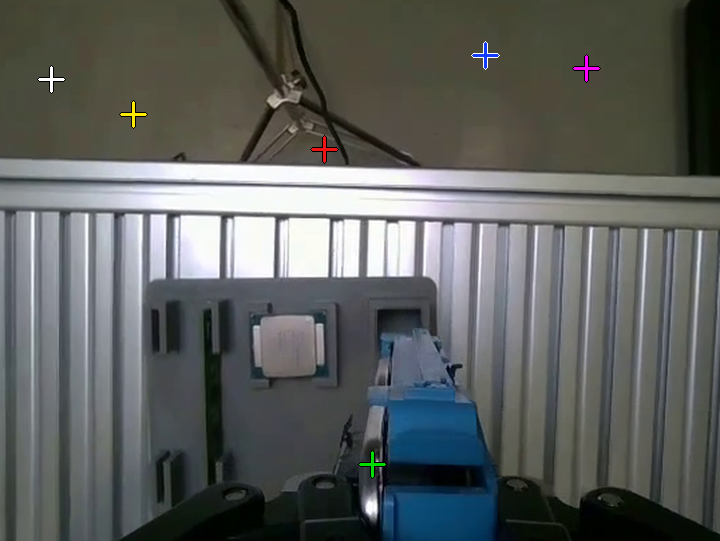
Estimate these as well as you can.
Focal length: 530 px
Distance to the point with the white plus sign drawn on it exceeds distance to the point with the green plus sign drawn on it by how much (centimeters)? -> roughly 112 centimeters
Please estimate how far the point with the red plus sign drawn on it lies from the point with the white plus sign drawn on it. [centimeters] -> roughly 66 centimeters
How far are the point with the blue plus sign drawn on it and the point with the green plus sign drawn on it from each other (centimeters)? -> roughly 125 centimeters
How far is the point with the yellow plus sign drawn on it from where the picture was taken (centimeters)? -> roughly 122 centimeters
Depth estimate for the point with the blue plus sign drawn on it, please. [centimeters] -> roughly 121 centimeters
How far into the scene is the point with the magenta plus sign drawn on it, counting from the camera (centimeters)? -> roughly 120 centimeters
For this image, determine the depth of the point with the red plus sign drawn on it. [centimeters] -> roughly 115 centimeters
